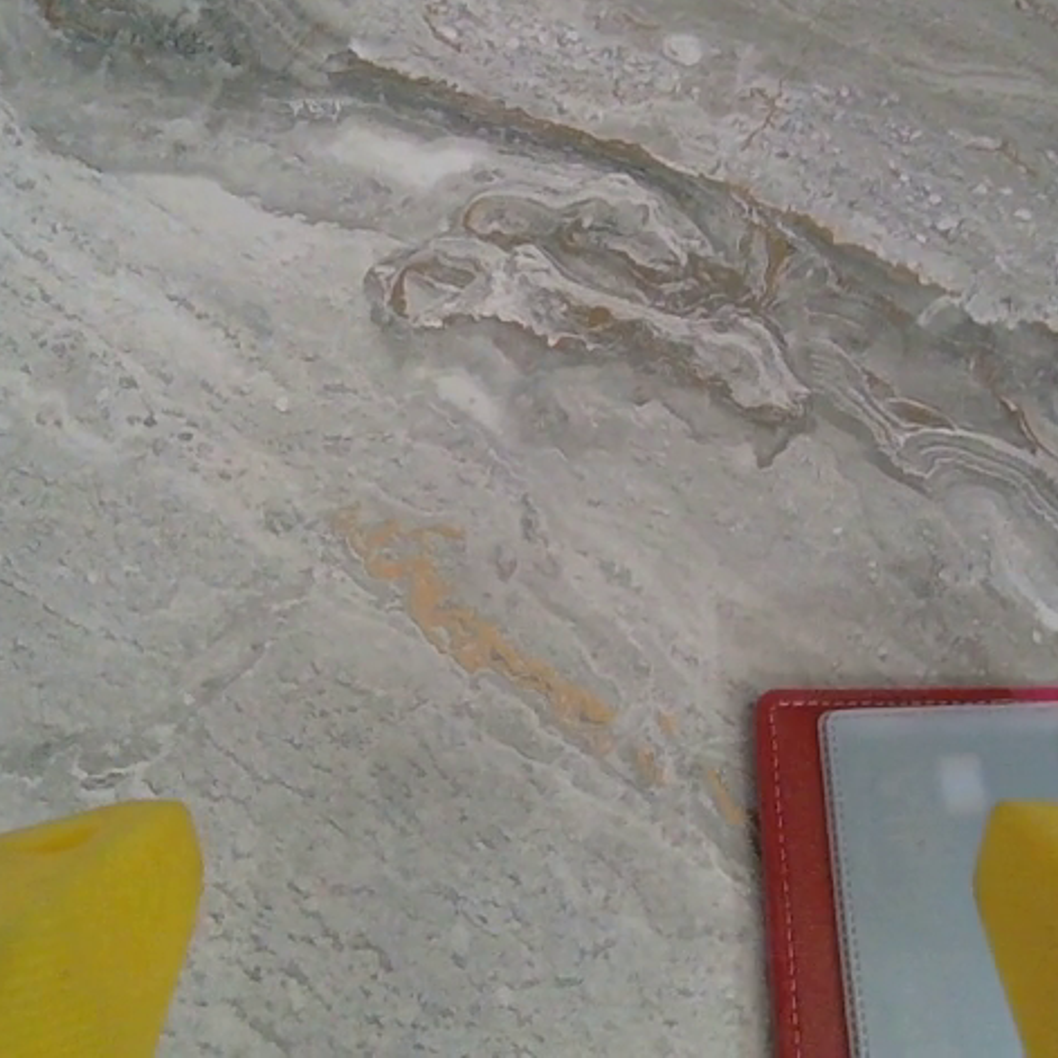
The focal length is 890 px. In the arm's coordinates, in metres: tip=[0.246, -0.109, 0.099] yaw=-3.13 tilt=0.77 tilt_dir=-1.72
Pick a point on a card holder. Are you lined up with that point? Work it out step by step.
Card holder: at (924, 879)
Spot straight below the gripper: (521, 832)
Offset right in the picture ≈ 0.082 m
Offset up in the picture ≈ -0.009 m
Picture right, in the arm's axes = (cos(yaw), sin(yaw)) = (cos(-3.13), sin(-3.13)) = (-1.000, -0.012)
Picture up, in the arm's axes = (-sin(yaw), cos(yaw)) = (0.012, -1.000)
Move = offset right * picture right + offset up * picture up = 0.082 * (-1.000, -0.012) + (-0.009) * (0.012, -1.000) = (-0.082, 0.008) m
New position = tip + move = (0.246, -0.109) + (-0.082, 0.008) = (0.164, -0.101) m
Distance to move = sqrt((-0.082)^2 + 0.008^2) = 0.082 m
Lined up (within 0.02 m)? 0.082 >= 0.02, so no
